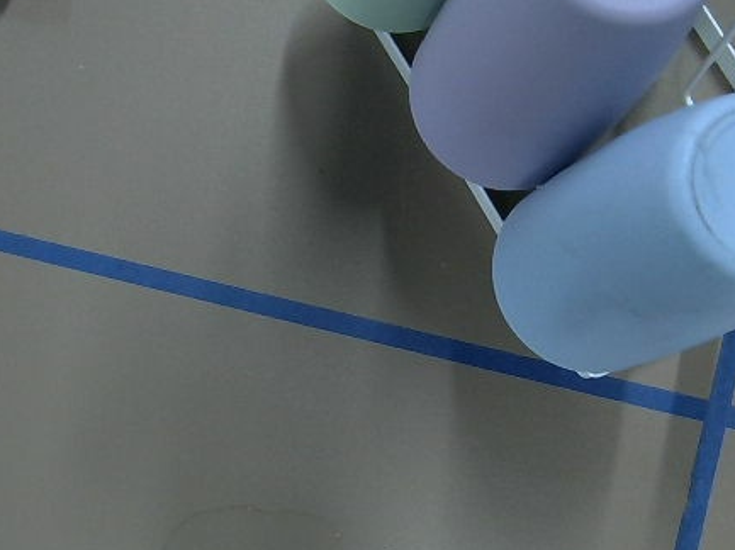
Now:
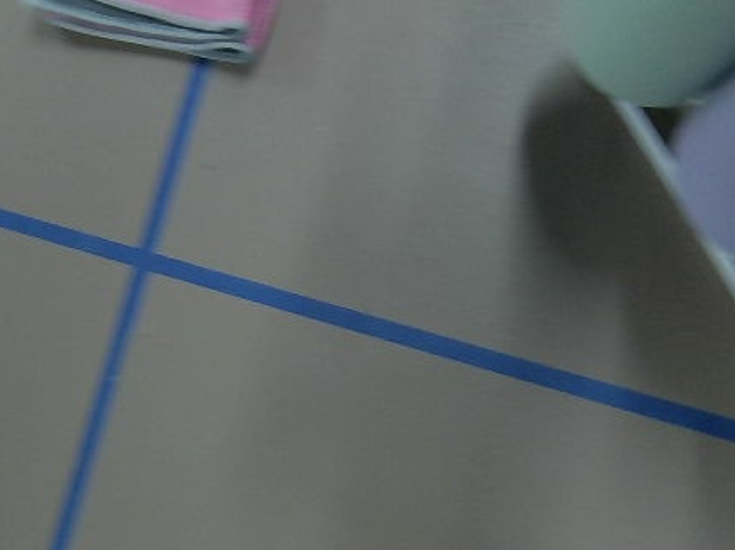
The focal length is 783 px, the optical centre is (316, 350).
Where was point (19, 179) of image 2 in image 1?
out of view
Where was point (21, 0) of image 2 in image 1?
out of view
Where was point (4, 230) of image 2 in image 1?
out of view
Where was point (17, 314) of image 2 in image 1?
out of view
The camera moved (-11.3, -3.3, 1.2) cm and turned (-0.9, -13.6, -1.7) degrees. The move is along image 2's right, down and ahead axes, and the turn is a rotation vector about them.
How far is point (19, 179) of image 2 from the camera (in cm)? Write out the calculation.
Match in image 1: out of view, so can't triangulate
Depth by eye ≈ 44.0 cm
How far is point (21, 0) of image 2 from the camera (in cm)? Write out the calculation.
Match in image 1: out of view, so can't triangulate
Depth by eye ≈ 44.8 cm
